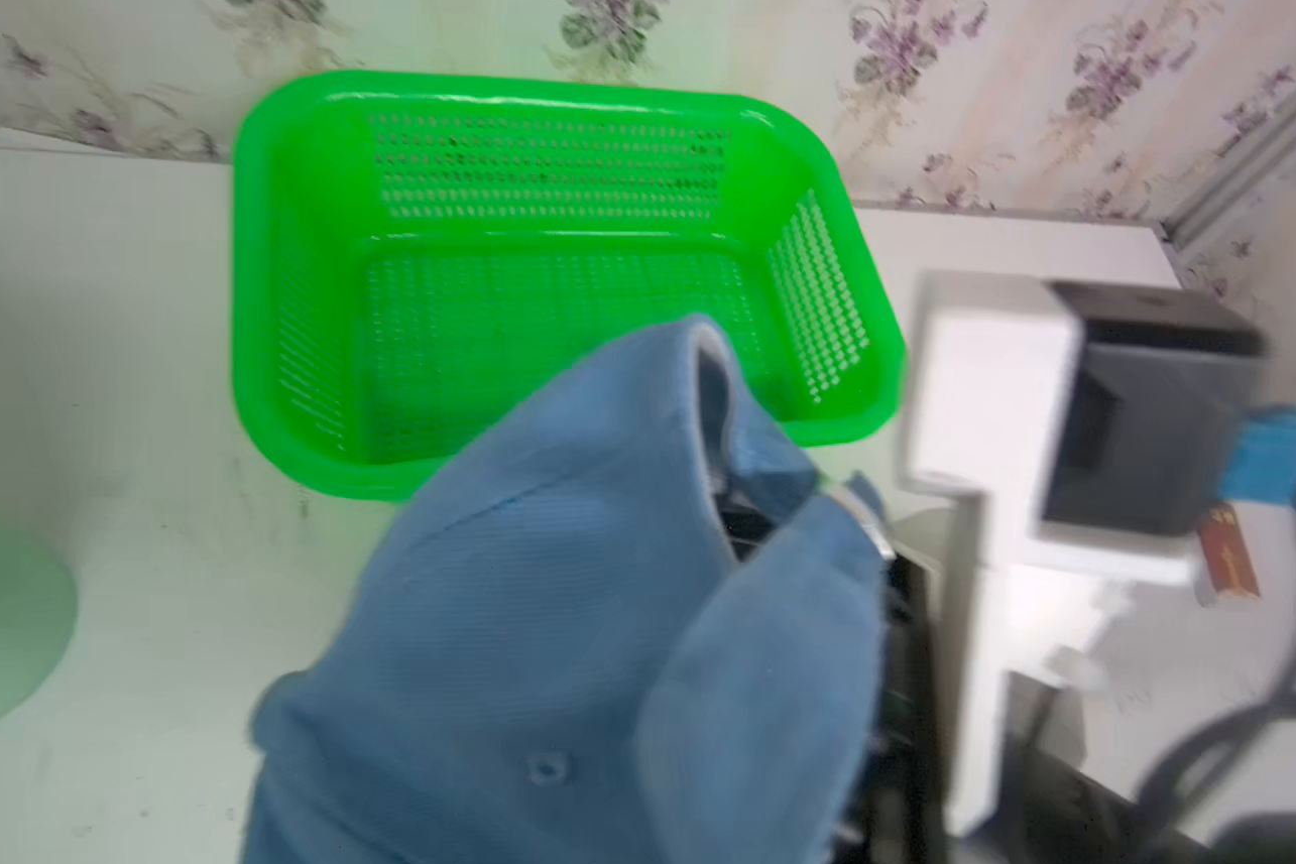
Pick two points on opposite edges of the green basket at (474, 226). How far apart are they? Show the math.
Actual size ≈ 37.1 cm
Opposite edges: (234, 285), (879, 285)
Size in pixels = 879 − 234 = 645 px
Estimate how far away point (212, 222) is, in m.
0.456
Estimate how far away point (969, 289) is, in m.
0.103
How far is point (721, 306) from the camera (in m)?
0.535
